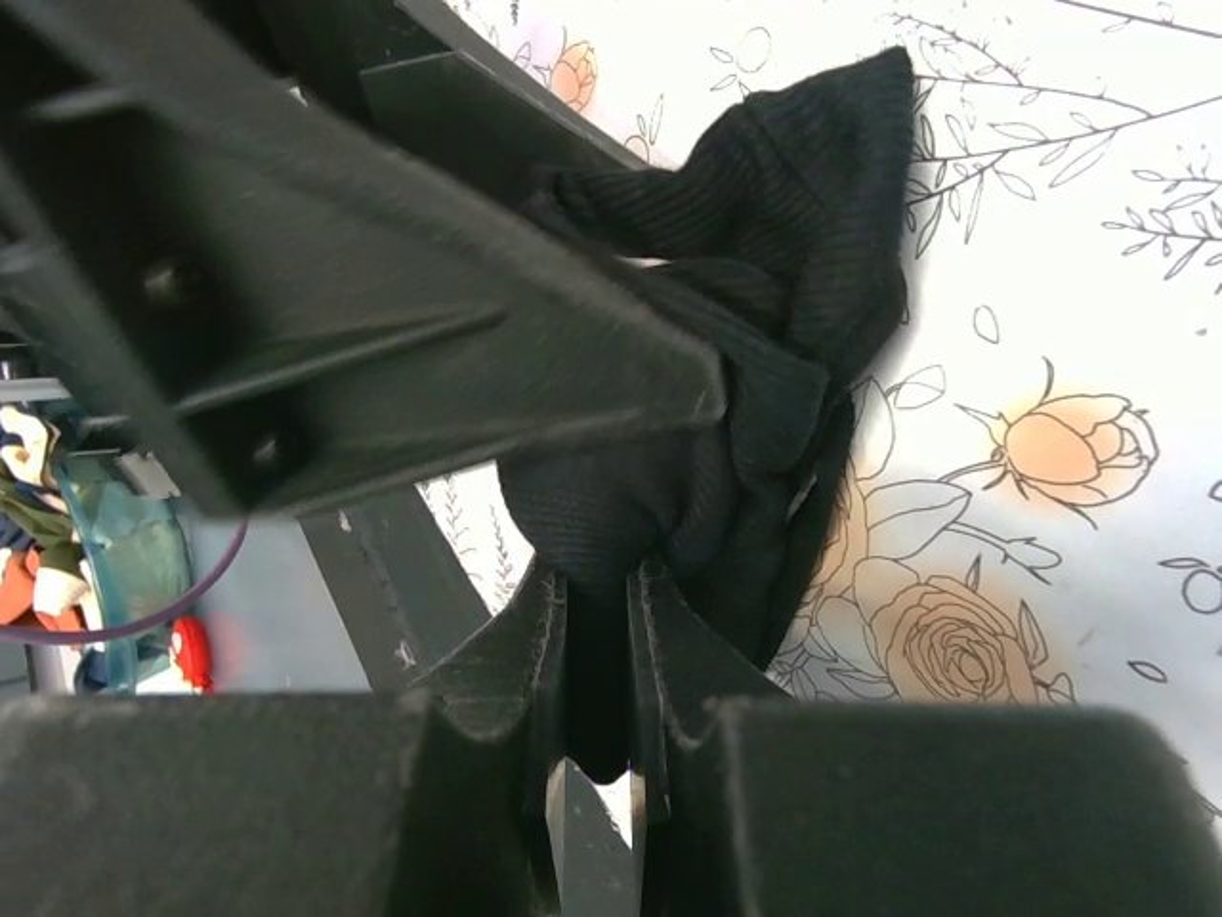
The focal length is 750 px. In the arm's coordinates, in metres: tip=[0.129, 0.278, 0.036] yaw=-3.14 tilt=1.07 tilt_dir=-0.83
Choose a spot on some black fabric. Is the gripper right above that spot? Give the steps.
Black fabric: pixel (774, 230)
Going straight down, the gripper lands at: (701, 541)
Offset right in the picture ≈ 0.022 m
Offset up in the picture ≈ 0.063 m
Picture right, in the arm's axes = (cos(yaw), sin(yaw)) = (cos(-3.14), sin(-3.14)) = (-1.000, -0.002)
Picture up, in the arm's axes = (-sin(yaw), cos(yaw)) = (0.002, -1.000)
Move = offset right * picture right + offset up * picture up = 0.022 * (-1.000, -0.002) + 0.063 * (0.002, -1.000) = (-0.022, -0.063) m
Goal = tip + move = (0.129, 0.278) + (-0.022, -0.063) = (0.107, 0.215) m
Distance to move = sqrt((-0.022)^2 + (-0.063)^2) = 0.067 m
Lined up (within 0.02 m)? 0.067 >= 0.02, so no
